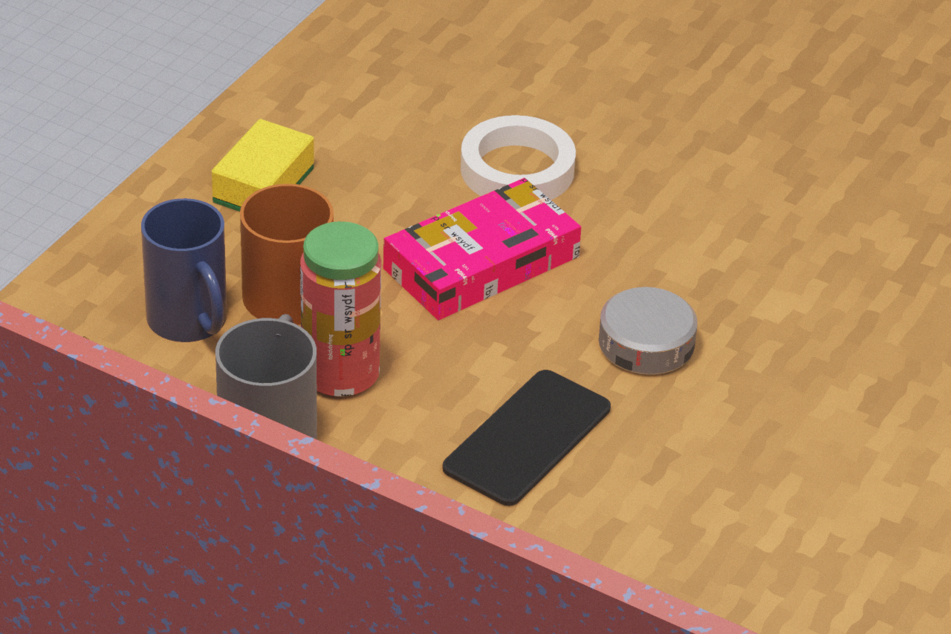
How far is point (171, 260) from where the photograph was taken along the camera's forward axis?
92.68 inches

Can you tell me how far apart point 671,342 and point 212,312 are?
39.7 cm

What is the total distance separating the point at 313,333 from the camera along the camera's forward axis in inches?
91.51

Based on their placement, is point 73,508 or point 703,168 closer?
point 73,508

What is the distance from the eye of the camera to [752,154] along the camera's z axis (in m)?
2.646

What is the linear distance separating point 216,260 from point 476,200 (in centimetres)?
27.2

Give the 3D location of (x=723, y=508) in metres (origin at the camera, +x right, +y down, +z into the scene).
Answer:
(0.205, 0.159, 2.285)

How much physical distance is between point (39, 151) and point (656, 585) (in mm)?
1809

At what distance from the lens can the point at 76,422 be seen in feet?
6.001

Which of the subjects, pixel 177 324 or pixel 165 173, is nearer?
pixel 177 324

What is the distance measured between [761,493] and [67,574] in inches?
25.14

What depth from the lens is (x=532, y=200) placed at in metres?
2.521

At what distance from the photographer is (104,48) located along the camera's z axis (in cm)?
398.9

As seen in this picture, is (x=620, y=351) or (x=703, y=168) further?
(x=703, y=168)

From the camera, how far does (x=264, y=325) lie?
7.549ft

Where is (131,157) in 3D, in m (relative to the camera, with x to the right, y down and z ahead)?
(-0.474, -0.220, 3.800)

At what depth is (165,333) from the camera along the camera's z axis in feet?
7.917
